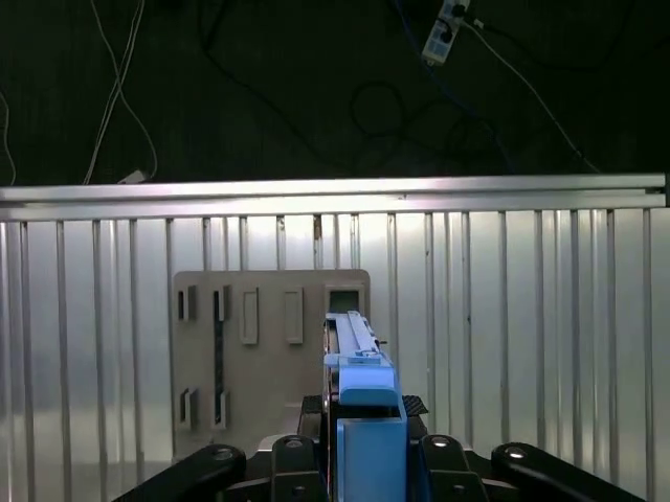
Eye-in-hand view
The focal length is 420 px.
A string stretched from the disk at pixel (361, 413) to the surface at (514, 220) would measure 15.1 inches.
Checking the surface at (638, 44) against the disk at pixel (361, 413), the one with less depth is the disk at pixel (361, 413).
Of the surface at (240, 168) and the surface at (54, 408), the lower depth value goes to the surface at (54, 408).
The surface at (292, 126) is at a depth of 50.6 inches.
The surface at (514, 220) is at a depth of 17.7 inches.
